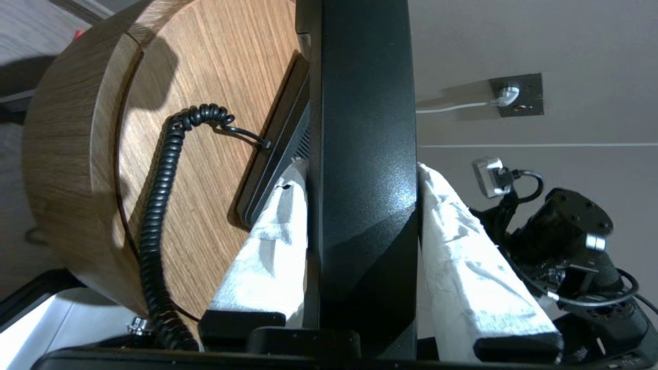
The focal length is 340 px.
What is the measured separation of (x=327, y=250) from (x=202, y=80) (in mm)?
272

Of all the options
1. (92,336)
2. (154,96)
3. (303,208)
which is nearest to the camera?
(303,208)

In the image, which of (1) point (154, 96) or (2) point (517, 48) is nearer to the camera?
(1) point (154, 96)

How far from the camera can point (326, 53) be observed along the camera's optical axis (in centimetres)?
9.8

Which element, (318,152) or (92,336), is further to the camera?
(92,336)

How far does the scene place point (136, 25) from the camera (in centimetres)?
25.1

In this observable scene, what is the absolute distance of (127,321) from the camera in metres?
0.612

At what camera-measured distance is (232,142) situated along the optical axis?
319 millimetres

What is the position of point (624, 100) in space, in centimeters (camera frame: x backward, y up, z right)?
(-68.7, 18.3, 60.4)

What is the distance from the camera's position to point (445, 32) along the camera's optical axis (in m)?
0.548

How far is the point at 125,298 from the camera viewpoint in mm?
269

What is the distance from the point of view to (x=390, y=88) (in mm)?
100

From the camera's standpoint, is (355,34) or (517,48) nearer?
(355,34)

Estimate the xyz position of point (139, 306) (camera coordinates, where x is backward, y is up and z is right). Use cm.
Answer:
(-26.0, -9.1, -15.0)

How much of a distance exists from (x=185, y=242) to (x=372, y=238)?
0.237 m

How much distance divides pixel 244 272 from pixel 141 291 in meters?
0.233

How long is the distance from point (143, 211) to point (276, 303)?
23.4 cm

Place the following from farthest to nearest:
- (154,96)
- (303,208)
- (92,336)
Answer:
(92,336) → (154,96) → (303,208)

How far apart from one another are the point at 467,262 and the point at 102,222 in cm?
25.3

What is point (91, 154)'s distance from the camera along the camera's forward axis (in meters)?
0.230

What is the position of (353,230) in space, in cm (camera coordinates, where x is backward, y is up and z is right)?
(-9.3, -1.1, 0.6)

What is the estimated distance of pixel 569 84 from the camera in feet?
2.139

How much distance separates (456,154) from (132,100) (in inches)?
38.22
